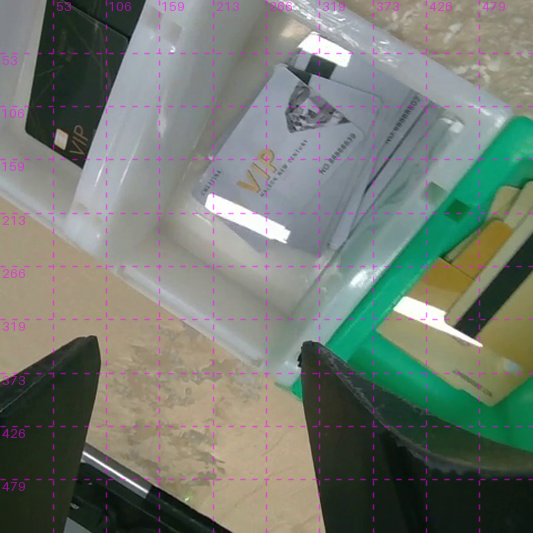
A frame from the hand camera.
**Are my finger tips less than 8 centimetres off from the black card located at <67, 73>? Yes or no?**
No

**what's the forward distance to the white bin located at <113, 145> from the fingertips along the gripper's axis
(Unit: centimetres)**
9.4 centimetres

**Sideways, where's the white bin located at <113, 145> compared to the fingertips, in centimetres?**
Left 3.9 centimetres

